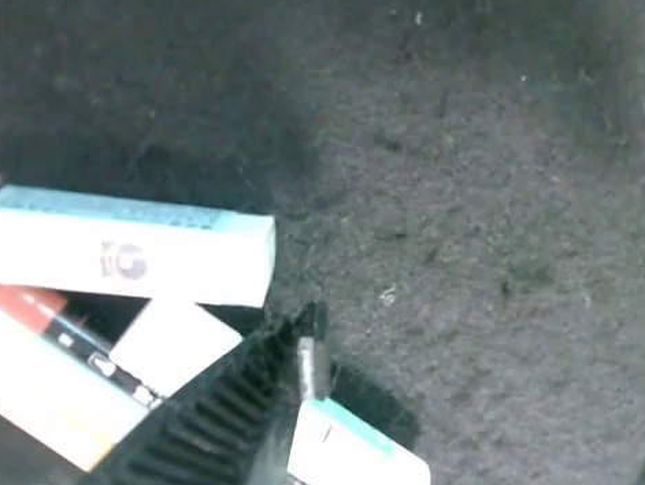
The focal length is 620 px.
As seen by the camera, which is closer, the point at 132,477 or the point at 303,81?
the point at 132,477

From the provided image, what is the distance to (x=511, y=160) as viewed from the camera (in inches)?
5.58

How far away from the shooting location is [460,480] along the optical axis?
0.174 metres

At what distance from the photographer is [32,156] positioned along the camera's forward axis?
14.6 cm

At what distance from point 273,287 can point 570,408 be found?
8.7cm

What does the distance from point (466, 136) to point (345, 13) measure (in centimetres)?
3.8

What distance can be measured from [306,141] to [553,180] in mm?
59

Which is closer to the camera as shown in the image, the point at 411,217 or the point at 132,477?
the point at 132,477

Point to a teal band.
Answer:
(356, 425)

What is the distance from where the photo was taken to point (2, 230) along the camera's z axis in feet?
0.449

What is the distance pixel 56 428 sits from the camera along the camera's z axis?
0.522ft

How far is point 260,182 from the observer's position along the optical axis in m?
0.146

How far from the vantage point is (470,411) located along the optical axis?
0.544 ft

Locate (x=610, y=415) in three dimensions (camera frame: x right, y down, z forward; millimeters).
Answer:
(79, 47, 165)

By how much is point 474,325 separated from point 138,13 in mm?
107

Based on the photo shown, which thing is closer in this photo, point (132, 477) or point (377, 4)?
point (132, 477)

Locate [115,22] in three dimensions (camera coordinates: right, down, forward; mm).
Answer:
(-44, -47, 135)

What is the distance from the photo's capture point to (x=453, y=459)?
171mm
